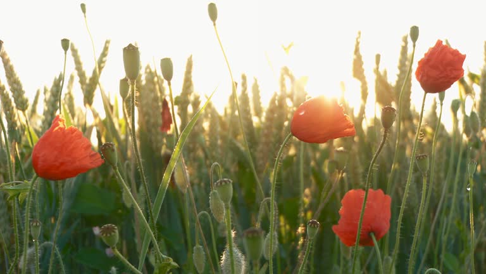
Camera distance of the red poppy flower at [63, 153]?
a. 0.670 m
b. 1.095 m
a. 0.670 m
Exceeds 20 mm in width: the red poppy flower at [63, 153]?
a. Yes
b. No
a. Yes
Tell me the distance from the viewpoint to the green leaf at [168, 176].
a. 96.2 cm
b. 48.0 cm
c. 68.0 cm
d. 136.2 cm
c. 68.0 cm
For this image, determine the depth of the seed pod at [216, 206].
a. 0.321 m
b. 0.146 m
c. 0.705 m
c. 0.705 m
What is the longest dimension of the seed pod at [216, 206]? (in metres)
0.023 m
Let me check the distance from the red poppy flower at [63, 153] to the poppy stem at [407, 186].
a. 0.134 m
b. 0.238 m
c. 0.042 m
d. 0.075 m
b. 0.238 m
